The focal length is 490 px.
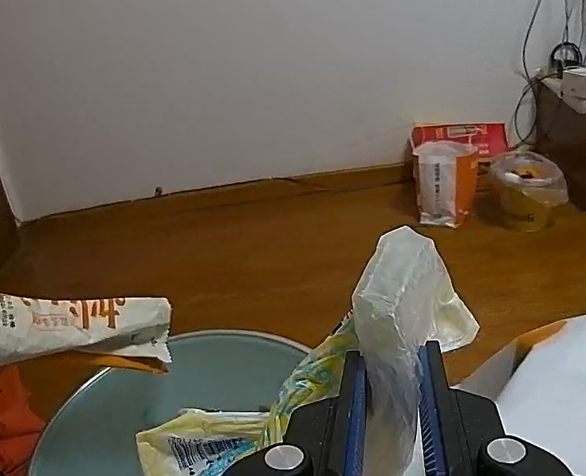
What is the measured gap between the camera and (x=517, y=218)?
1.48 m

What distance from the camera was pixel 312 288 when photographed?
1450 mm

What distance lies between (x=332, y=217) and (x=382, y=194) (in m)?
0.24

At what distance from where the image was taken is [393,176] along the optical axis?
196.7 cm

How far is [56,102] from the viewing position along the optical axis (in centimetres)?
188.0

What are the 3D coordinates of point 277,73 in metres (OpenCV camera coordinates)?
(-0.072, -0.627, 1.823)

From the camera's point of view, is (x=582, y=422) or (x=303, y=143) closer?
(x=582, y=422)

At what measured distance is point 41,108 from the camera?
188.6 centimetres

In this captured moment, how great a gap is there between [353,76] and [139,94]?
2.823 ft

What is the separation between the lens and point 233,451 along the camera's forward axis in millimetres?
161

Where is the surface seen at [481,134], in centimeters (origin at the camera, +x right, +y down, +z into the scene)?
(68.8, -38.9, 170.2)

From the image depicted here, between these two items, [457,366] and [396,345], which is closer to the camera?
[396,345]

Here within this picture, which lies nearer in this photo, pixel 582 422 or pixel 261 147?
pixel 582 422

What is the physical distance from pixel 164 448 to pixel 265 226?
5.490ft

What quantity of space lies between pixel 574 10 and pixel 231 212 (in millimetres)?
1630

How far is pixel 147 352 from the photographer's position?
0.28 metres

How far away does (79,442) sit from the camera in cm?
30.1

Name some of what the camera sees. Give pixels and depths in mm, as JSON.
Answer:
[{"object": "crumpled plastic bag", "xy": [404, 290], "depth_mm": 112}, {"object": "orange-white wrapper", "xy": [69, 326], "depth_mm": 234}]
